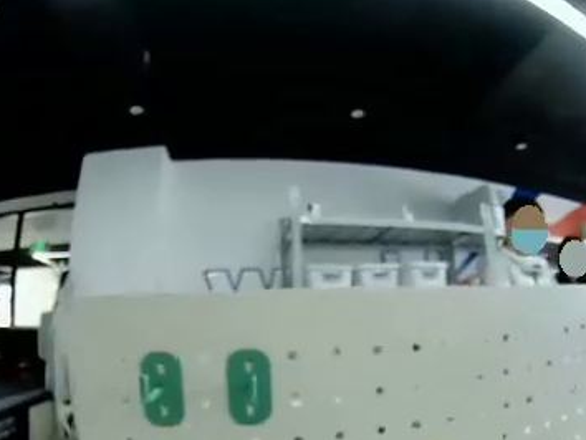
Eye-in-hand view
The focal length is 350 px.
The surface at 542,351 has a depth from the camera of 8in.
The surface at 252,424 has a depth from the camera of 7in.
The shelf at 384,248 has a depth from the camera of 111in.
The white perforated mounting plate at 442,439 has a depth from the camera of 7in.
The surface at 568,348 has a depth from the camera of 8in.
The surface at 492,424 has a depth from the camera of 7in.
